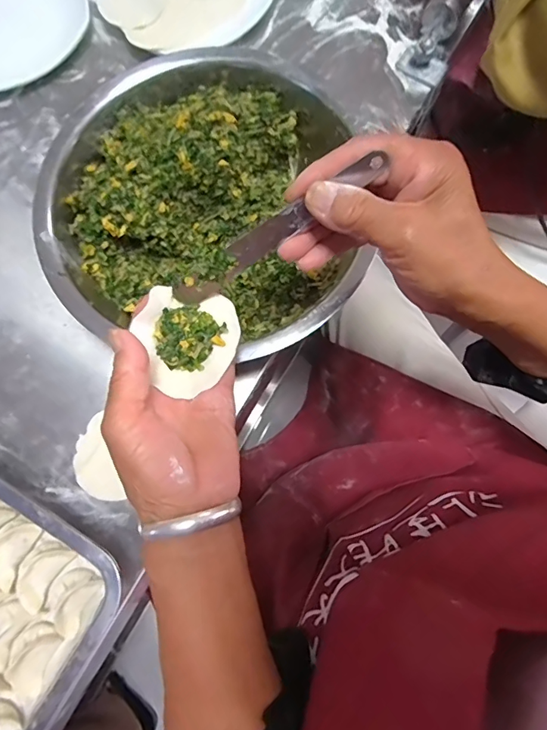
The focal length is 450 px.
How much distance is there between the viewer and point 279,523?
0.481 metres

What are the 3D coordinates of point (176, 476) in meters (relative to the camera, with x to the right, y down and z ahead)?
(-0.053, 0.060, 0.247)

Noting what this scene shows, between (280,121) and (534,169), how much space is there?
299mm

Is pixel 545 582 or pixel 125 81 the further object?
pixel 125 81

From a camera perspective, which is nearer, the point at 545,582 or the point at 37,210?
the point at 545,582

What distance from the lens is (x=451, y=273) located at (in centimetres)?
23.4

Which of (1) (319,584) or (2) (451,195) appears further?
(1) (319,584)

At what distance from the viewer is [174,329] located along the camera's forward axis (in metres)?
0.304

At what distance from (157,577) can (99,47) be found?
1.855 feet

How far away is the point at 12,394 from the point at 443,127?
0.598 meters

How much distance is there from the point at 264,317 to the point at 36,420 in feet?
0.783

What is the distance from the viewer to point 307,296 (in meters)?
0.417

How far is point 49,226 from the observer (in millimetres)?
377

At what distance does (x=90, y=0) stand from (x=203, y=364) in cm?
49.5

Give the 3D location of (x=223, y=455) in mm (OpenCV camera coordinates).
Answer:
(-30, 54, 270)

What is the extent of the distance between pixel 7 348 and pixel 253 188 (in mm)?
283

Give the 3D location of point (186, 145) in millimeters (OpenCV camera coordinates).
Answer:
(-72, -181, 373)

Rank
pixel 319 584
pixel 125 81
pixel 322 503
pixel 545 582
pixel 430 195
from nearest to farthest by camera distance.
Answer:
pixel 545 582, pixel 430 195, pixel 319 584, pixel 125 81, pixel 322 503

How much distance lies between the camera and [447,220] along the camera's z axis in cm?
23.1

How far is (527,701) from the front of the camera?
15.7 cm

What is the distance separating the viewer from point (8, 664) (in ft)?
1.224

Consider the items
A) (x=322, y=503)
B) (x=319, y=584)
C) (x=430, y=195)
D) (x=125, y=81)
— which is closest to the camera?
(x=430, y=195)

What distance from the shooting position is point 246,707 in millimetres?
233
